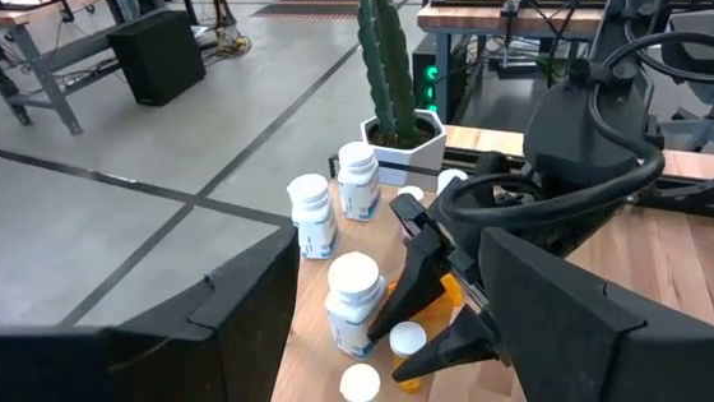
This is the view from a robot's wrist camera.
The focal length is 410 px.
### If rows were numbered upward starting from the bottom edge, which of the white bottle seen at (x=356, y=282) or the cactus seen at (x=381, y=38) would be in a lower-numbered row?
The white bottle

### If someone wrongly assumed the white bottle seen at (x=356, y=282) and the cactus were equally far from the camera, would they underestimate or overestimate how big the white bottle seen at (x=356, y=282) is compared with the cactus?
Overestimate

